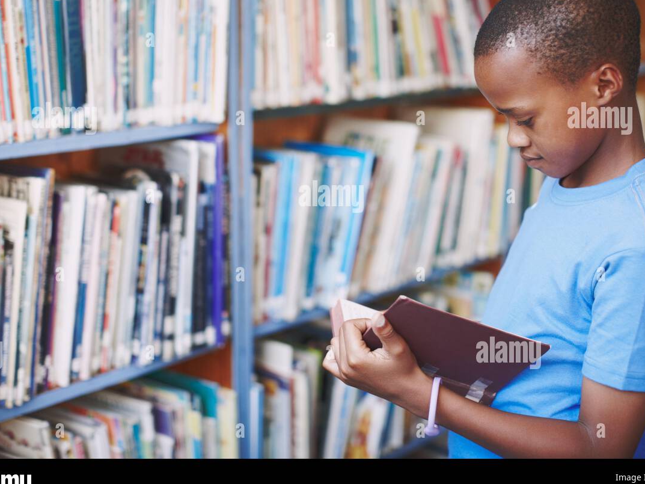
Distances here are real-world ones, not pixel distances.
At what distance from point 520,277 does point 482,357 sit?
13cm

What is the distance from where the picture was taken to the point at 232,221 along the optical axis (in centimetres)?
150

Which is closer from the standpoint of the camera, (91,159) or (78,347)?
(78,347)

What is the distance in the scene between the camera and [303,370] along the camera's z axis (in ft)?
5.66

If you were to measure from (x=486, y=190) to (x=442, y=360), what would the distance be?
3.36 feet

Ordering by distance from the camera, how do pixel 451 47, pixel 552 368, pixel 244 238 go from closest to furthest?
pixel 552 368, pixel 244 238, pixel 451 47

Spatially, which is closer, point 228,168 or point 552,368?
point 552,368

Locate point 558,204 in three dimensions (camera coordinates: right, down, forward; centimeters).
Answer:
(32, -5, 106)

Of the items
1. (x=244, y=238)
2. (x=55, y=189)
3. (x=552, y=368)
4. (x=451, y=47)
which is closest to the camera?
(x=552, y=368)

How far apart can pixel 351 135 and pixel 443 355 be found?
947 mm

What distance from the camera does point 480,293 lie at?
2.14 metres

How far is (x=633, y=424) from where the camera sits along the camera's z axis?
92cm

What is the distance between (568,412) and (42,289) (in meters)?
0.82

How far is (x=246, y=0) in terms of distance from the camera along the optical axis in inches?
56.1

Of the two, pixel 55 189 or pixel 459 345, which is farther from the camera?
pixel 55 189

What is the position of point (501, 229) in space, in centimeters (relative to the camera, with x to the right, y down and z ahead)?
(48, -3, 207)

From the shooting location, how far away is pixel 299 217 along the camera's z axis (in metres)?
1.61

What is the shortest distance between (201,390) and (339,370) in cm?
59

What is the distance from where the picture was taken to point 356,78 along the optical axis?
66.4 inches

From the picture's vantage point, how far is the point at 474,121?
1955 mm

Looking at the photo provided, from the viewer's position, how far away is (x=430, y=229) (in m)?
1.89

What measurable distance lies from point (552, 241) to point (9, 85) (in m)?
0.83

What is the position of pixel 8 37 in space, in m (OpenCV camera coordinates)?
(-0.47, -0.30, 1.15)
